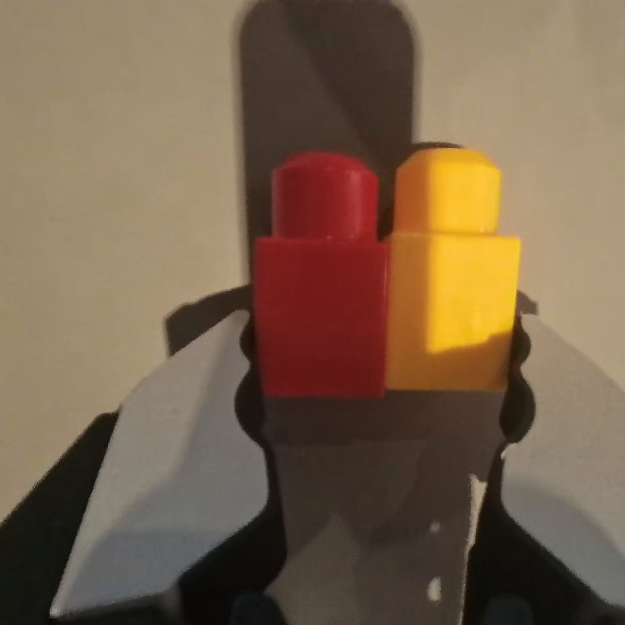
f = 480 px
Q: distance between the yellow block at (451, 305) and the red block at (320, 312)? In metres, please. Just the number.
0.031
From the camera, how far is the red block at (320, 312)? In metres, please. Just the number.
0.115
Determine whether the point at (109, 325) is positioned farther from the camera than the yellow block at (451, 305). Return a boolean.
True
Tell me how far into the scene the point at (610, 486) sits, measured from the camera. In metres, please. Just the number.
0.068
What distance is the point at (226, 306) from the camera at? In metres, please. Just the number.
0.148
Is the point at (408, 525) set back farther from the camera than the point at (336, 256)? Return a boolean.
True
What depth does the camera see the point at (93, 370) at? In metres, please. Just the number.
0.153
